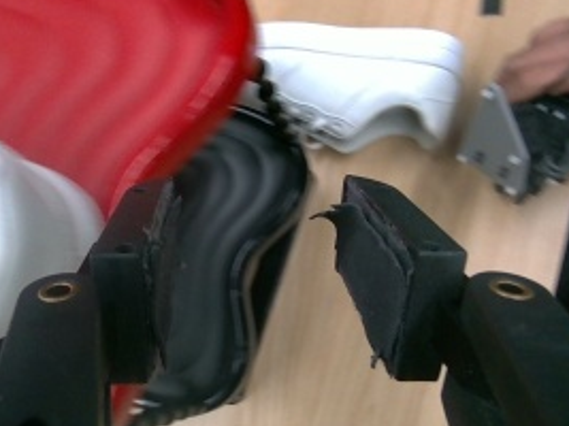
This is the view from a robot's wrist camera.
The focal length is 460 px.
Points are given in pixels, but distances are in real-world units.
Measure pixel (544, 239) to pixel (361, 94), straight line. Reply in plain English.
Close to 22.5 centimeters.
How far away does pixel (444, 75) sit from the point where this was shot? Reply in plain English.
46.1 centimeters.
Pixel (139, 286) or pixel (301, 410), farther from camera? Reply in plain English.
pixel (301, 410)
